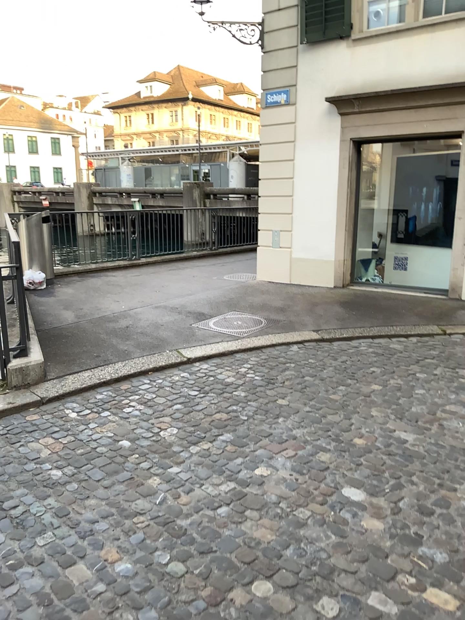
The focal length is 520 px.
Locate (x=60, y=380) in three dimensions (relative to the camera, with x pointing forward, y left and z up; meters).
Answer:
(4.51, 1.51, -0.63)

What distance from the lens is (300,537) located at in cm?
235

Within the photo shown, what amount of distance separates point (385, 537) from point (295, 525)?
405mm

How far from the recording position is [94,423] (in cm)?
369

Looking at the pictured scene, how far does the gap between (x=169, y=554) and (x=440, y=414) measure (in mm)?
2160

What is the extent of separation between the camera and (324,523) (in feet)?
8.00

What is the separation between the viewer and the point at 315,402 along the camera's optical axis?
388 cm

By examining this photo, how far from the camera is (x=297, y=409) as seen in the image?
148 inches

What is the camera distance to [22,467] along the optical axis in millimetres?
3107

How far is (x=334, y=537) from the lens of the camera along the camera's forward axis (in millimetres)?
2332

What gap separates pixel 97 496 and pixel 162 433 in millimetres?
790

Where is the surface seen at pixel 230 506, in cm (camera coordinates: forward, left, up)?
(262, 2, -100)

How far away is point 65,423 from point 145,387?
0.81 m

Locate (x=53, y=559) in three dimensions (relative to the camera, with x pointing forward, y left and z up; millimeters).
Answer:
(2287, 798, -1112)

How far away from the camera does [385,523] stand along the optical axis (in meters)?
2.42

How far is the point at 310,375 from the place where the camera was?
14.6 ft
